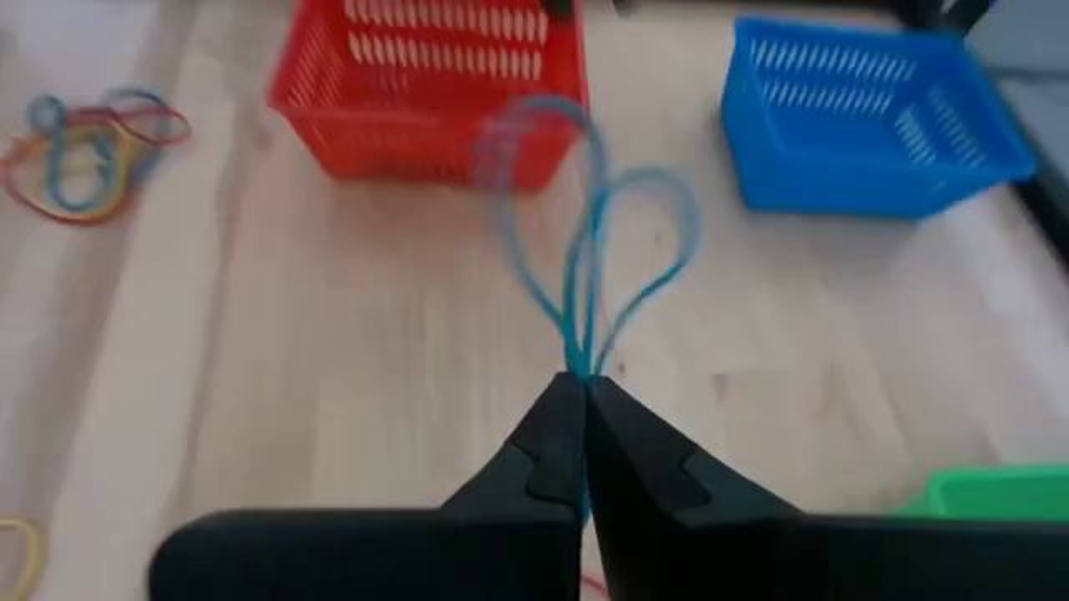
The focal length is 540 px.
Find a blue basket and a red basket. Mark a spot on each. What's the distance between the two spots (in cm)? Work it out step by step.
Blue basket: at (869, 109), depth ≈ 37.6 cm
Red basket: at (438, 84), depth ≈ 33.9 cm
Gap across the image ≈ 29.5 cm
Depth gap = 37.6 - 33.9 = 3.7 cm
Straight-line distance = sqrt(gap across the image^2 + depth gap^2) = sqrt(29.5^2 + 3.7^2) = 29.7 cm
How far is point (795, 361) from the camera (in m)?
0.28
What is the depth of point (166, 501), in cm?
21.2
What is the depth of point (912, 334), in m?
0.30
